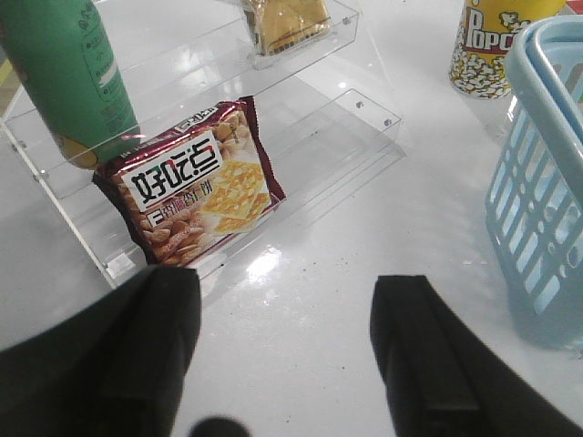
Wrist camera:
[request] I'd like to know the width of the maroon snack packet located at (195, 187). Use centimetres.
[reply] Roughly 13.7 cm.
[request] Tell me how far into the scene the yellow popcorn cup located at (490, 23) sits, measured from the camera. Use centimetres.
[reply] 50.2 cm or so.
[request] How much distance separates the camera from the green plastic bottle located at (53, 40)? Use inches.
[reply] 11.2 in from the camera.
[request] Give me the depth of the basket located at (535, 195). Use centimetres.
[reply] It's roughly 34.3 cm from the lens.
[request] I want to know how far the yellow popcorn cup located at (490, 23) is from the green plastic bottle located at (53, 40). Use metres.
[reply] Approximately 0.441 m.
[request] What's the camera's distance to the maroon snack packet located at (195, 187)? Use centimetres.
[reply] Maybe 37.3 cm.
